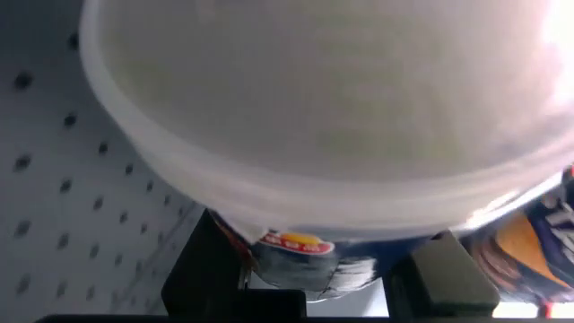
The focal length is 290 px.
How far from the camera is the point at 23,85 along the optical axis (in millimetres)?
117

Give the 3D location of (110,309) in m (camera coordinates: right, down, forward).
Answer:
(-0.132, 0.109, 0.227)

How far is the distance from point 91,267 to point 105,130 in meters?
0.096

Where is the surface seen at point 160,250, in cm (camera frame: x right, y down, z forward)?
(-10.4, 7.2, 25.2)

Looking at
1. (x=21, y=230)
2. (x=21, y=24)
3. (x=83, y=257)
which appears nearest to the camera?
(x=21, y=24)

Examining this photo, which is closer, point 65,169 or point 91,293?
point 65,169

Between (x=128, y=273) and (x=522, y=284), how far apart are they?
0.294 m

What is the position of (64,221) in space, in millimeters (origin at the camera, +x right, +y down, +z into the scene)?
(-118, 30, 159)

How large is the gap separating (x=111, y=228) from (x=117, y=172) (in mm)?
41

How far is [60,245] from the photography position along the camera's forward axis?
0.538 ft

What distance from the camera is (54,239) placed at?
159mm

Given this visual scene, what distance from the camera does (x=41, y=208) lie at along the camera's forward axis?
145 millimetres

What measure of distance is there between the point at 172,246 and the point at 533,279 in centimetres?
27.8

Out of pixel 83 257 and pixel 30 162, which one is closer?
pixel 30 162

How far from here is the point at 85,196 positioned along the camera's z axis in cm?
16.5

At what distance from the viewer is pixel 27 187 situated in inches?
5.31

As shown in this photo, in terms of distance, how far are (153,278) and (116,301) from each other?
0.114ft

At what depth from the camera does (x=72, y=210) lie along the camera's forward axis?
0.161m

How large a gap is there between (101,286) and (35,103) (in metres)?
0.141

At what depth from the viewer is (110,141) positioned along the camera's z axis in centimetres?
16.4

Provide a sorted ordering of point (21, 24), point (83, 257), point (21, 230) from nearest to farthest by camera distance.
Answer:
point (21, 24) < point (21, 230) < point (83, 257)

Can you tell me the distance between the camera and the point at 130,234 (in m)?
0.210
